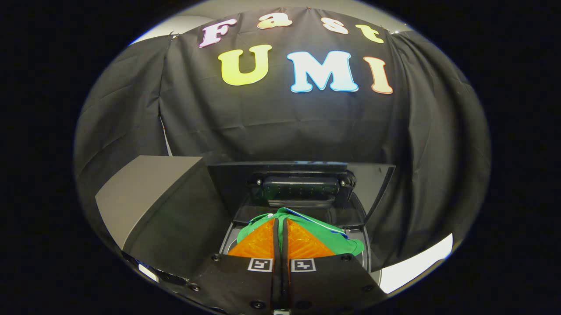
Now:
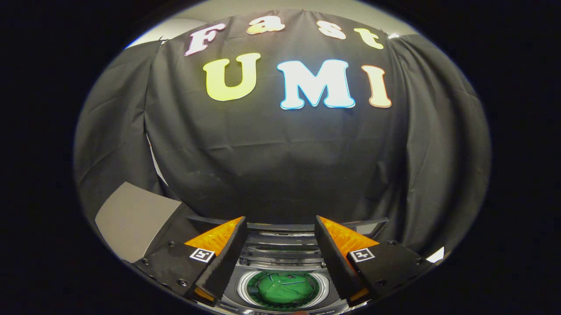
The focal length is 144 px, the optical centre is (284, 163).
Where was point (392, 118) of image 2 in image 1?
[394, 103]
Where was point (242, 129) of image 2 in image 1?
[255, 110]
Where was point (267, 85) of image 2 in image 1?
[278, 72]
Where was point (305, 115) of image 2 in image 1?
[313, 97]
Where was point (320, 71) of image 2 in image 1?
[325, 60]
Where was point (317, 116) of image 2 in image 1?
[324, 98]
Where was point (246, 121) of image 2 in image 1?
[259, 103]
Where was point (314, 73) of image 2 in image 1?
[321, 62]
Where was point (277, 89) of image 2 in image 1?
[287, 75]
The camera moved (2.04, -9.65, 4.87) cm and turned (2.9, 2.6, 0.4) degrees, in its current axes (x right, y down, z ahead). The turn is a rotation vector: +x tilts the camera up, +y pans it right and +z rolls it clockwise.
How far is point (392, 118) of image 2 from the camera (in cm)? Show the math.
Same point in image 1: (394, 103)
Lens distortion: too large to triangulate
Depth by eye ≈ 63.4 cm
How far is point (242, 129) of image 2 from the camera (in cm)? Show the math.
Same point in image 1: (255, 110)
Lens distortion: too large to triangulate
Depth by eye ≈ 69.1 cm
